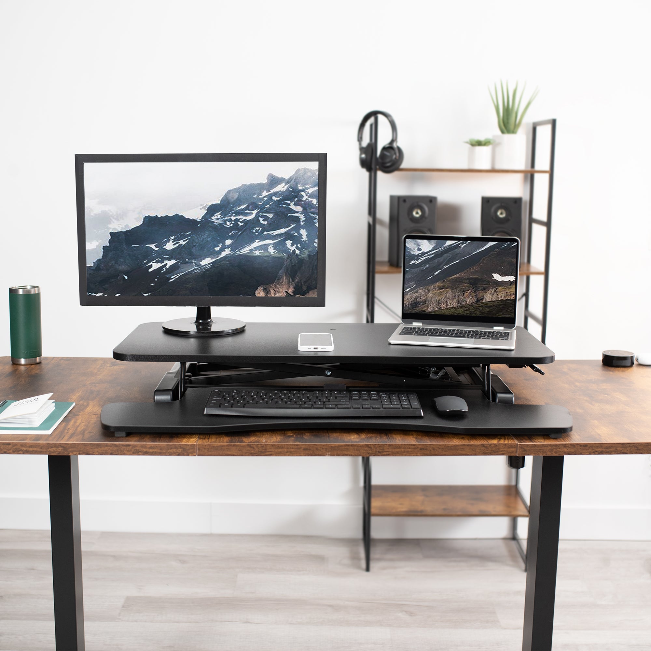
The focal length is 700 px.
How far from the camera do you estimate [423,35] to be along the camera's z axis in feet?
8.57

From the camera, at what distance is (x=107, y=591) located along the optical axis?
97.7 inches

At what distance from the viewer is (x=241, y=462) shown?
115 inches

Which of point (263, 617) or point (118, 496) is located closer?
point (263, 617)

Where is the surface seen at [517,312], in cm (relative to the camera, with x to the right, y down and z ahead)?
(78, -5, 285)

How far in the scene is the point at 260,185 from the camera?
6.00 feet

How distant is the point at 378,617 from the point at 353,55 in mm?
2012

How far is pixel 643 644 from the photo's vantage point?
2.23 metres

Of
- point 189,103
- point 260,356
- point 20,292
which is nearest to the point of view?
point 260,356

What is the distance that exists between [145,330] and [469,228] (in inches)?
55.7

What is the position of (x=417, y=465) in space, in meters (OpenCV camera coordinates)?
(0.38, 0.59, 2.92)

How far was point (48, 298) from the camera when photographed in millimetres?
2818

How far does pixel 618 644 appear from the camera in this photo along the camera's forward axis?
7.33ft

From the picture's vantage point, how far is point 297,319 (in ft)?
9.32

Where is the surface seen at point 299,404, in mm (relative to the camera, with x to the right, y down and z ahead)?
(-59, 182, 1615)

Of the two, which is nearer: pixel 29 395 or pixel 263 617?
pixel 29 395

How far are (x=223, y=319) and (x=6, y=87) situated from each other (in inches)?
55.1

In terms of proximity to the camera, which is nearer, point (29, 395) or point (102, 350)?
point (29, 395)

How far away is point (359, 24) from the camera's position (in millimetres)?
2607

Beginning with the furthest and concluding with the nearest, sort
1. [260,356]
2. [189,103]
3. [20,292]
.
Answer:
[189,103]
[20,292]
[260,356]

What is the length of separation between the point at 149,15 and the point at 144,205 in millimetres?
1158

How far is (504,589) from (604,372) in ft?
3.19

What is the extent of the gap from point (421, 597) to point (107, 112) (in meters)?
2.13
